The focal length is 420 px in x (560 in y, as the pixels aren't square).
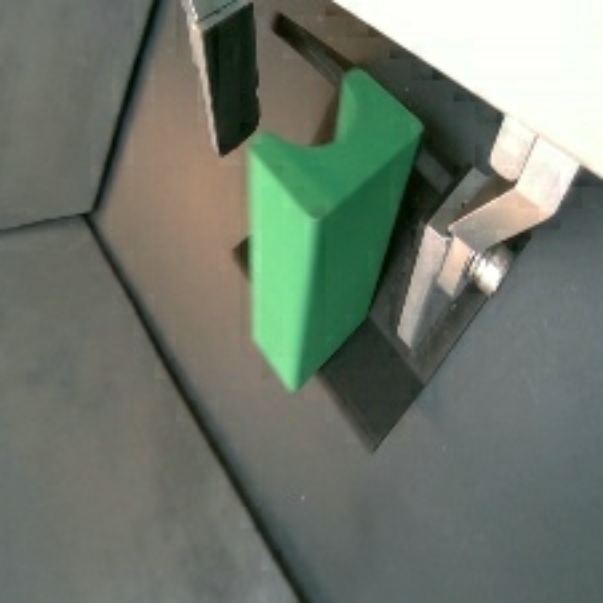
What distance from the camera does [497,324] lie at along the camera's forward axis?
0.688 ft

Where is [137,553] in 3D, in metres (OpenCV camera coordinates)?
(-0.117, 0.135, 0.296)

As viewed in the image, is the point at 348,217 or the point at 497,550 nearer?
the point at 348,217

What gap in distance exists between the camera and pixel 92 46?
1.062ft

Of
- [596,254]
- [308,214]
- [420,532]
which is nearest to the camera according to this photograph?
[308,214]

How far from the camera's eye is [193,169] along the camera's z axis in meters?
0.316

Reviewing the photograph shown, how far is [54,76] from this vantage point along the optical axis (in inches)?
13.08

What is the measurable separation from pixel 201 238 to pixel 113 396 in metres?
0.122

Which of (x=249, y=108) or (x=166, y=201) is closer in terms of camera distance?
(x=249, y=108)

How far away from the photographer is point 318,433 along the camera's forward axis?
0.903 ft

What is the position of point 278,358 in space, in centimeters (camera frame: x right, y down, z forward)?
(-1.1, 2.1, 20.6)

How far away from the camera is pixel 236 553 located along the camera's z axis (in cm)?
29.5

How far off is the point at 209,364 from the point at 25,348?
167 mm

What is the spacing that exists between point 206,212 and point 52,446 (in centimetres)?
18.5

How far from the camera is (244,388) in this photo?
308mm

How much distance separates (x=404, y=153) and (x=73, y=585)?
308mm

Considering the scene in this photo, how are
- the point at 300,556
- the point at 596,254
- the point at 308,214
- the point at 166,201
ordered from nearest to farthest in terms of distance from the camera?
1. the point at 308,214
2. the point at 596,254
3. the point at 300,556
4. the point at 166,201

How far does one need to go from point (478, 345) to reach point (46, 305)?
13.86 inches

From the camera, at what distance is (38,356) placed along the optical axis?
34.9 cm

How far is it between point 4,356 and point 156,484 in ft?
0.541

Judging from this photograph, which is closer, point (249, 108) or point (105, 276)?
point (249, 108)

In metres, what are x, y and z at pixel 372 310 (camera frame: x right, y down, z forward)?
(0.040, 0.004, 0.239)

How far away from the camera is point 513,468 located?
212mm
